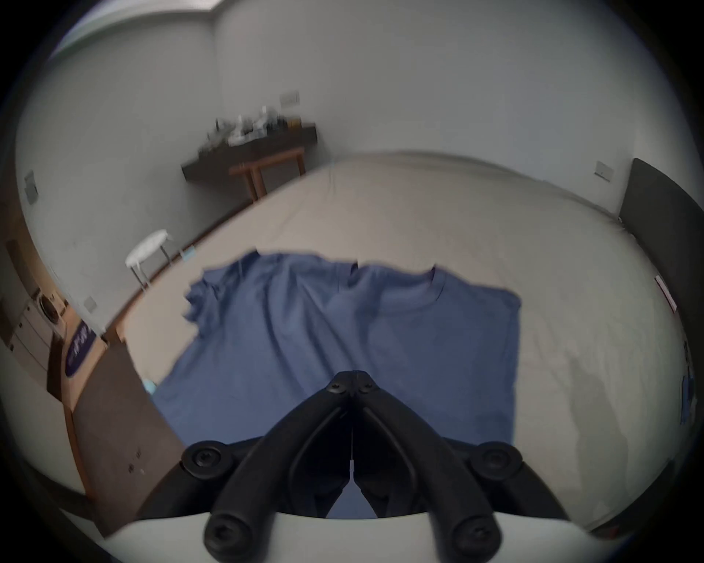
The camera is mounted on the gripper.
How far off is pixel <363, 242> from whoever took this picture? roughly 42 cm
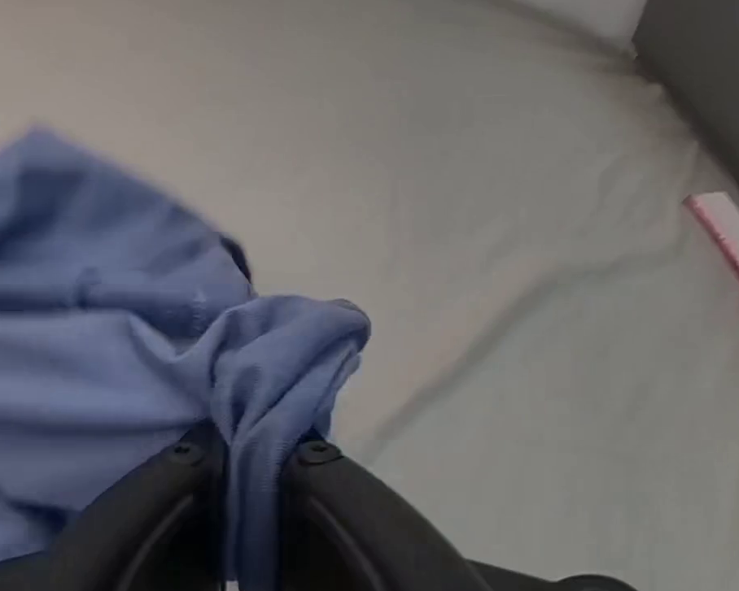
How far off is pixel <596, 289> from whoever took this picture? roughly 37 cm
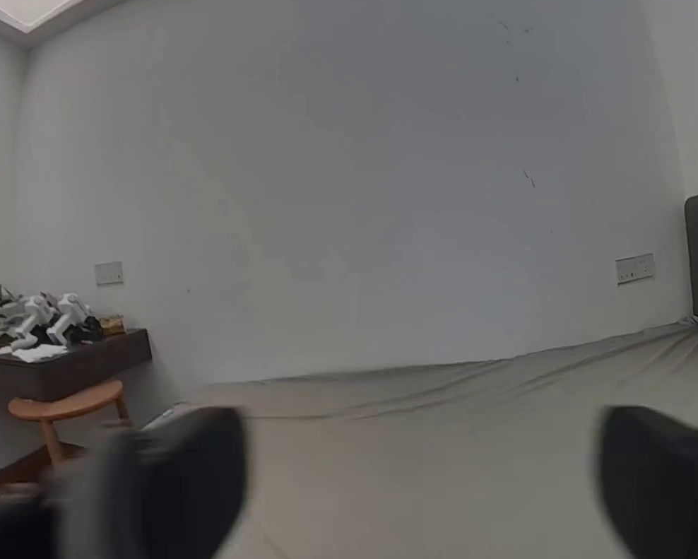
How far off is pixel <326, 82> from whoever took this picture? roughly 140 cm
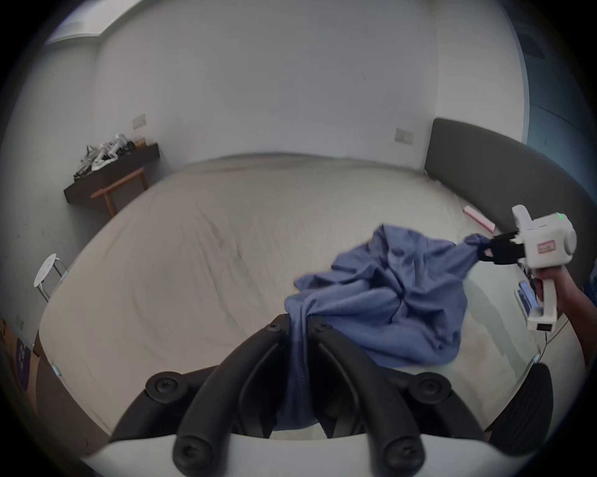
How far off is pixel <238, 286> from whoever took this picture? roughly 32 cm
